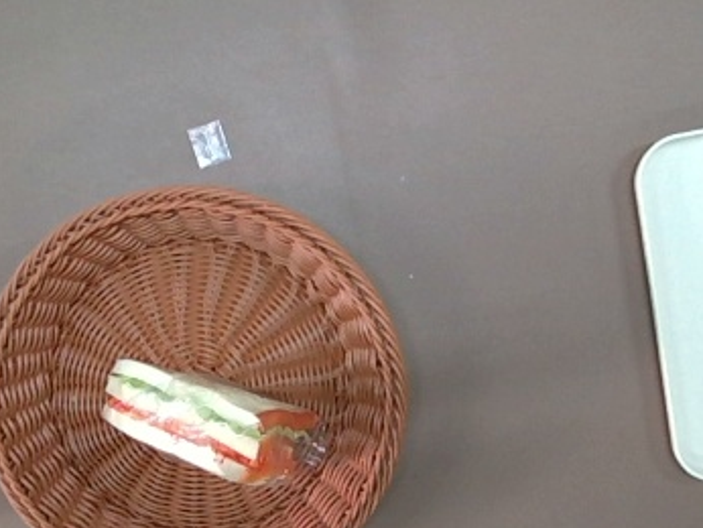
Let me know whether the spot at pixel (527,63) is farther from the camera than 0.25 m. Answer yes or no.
Yes

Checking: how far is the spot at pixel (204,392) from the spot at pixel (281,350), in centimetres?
Approximately 9.2 cm

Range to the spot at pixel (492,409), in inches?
Approximately 23.6 in

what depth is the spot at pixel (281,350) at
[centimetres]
Approximately 57.6 cm

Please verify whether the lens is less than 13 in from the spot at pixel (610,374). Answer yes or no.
No

